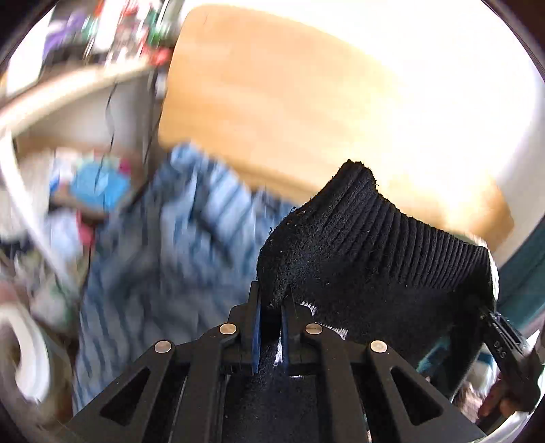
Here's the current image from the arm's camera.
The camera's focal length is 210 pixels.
Prompt: what depth is the black knitted sweater at pixel (368,252) at
Response: 17.5 cm

Prompt: Depth-wise, the spot at pixel (282,212) or the spot at pixel (387,224): which comes first?
Response: The spot at pixel (387,224)

Prompt: How far does the camera sit from the spot at pixel (378,316)?
Response: 19.2 cm

Prompt: The spot at pixel (282,212) to the black knitted sweater at pixel (368,252), how far?
Response: 31.7 cm

